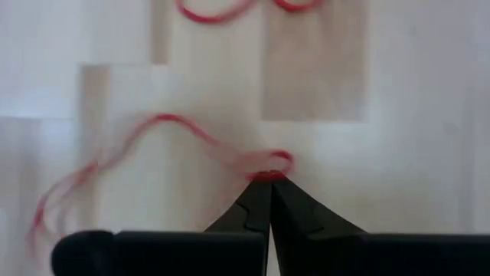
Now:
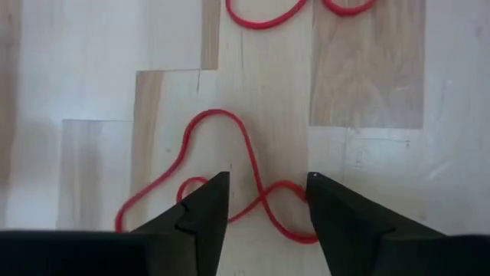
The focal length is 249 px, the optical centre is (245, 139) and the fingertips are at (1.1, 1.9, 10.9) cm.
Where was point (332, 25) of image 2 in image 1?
[281, 20]
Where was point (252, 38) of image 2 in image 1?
[202, 32]
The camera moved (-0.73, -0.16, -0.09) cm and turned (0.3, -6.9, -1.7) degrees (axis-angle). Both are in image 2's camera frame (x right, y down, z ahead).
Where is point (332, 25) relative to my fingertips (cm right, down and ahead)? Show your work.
Same point in image 1: (281, 20)
Lens distortion: small
Corrected for the turn = (281, 20) rotated by (-0.3, 6.9, 1.7) degrees = (316, 20)
Disparity in x = 316 - 332 = -16 px
Pixels from centre = 316 - 245 = 71 px
Depth = (focal length * move right - pixels from centre * move ahead) / disparity = (249 * (-0.73) - 71 * (-0.09)) / (-16) = (-181.77 - (-6.39)) / (-16) = -175.38 / (-16) = 11.0 cm
Right of the camera = (x - centre x) * depth / focal length = (332 - 245) * 11.0 / 249 = 3.8 cm
Down from the camera = (y - centre y) * depth / focal length = (25 - 139) * 11.0 / 249 = -5.0 cm
Offset = (right, down, depth) - fingertips = (3.8, -5.0, 11.0) - (1.1, 1.9, 10.9) = (2.7, -6.9, 0.1) cm
Would the fingertips close on that exact spot? no
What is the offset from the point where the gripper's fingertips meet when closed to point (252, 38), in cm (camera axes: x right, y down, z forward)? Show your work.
Same point in image 1: (202, 32)
Lens distortion: small
Corrected for the turn = (202, 32) rotated by (-0.3, 6.9, 1.7) degrees = (236, 34)
Disparity in x = 236 - 252 = -16 px
Pixels from centre = 236 - 245 = -9 px
Depth = (focal length * move right - pixels from centre * move ahead) / disparity = (249 * (-0.73) - (-9) * (-0.09)) / (-16) = (-181.77 - 0.81) / (-16) = -182.58 / (-16) = 11.4 cm
Right of the camera = (x - centre x) * depth / focal length = (252 - 245) * 11.4 / 249 = 0.3 cm
Down from the camera = (y - centre y) * depth / focal length = (38 - 139) * 11.4 / 249 = -4.6 cm
Offset = (right, down, depth) - fingertips = (0.3, -4.6, 11.4) - (1.1, 1.9, 10.9) = (-0.8, -6.5, 0.5) cm
Would the fingertips close on that exact spot? no
